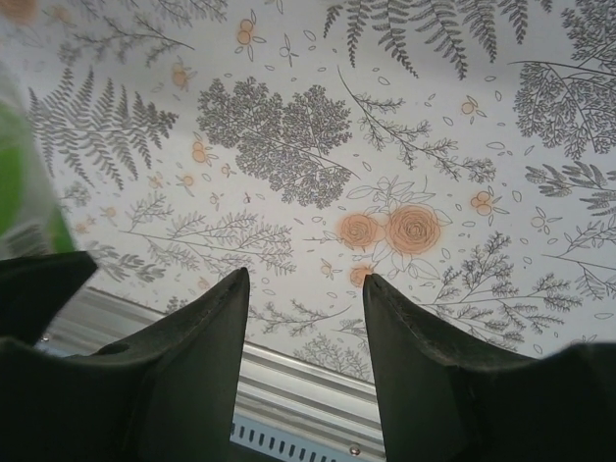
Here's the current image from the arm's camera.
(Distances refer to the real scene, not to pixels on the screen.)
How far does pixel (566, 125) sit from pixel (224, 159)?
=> Best guess: 24.2 centimeters.
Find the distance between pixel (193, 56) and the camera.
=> Close to 28.7 centimeters.
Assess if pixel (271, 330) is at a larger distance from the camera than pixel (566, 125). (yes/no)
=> Yes.
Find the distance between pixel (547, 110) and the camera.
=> Roughly 24.4 centimeters from the viewpoint.
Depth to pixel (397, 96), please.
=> Close to 26.3 centimeters.
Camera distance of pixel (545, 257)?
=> Looks like 27.5 centimeters.
